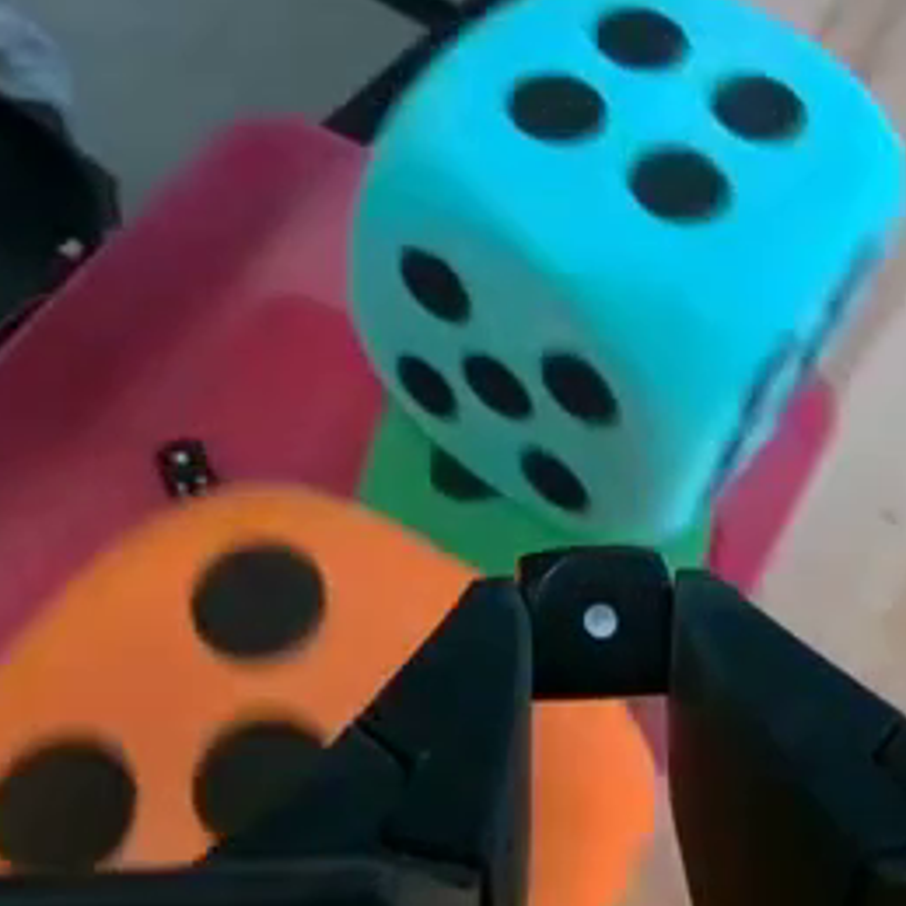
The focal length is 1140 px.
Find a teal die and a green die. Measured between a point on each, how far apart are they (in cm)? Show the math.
Teal die: at (634, 190), depth ≈ 18.7 cm
Green die: at (425, 491), depth ≈ 24.7 cm
Difference in the image plane ≈ 6.4 cm
Depth difference = 24.7 - 18.7 = 6.0 cm
Straight-line distance = √(difference in the image plane² + depth difference²) = √(6.4² + 6.0²) = 8.8 cm
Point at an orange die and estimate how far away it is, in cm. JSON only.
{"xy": [138, 732], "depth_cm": 13.5}
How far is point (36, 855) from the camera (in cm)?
12.8
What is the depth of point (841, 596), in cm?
33.0
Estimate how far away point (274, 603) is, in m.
0.145
